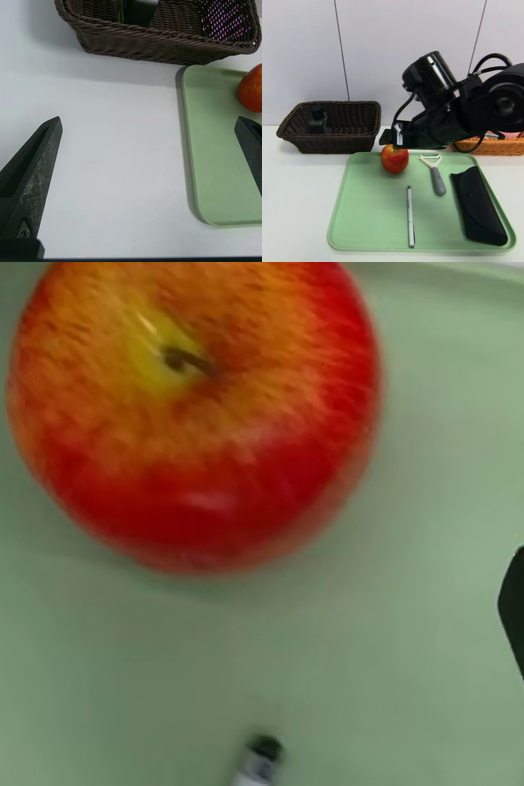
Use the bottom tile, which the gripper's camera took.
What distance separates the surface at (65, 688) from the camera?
around 26 centimetres
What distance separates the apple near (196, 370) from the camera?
around 20 centimetres
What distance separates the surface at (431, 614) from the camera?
around 26 centimetres
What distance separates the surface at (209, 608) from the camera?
around 26 centimetres
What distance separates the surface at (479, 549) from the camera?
around 26 centimetres
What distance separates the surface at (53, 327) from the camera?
around 20 centimetres
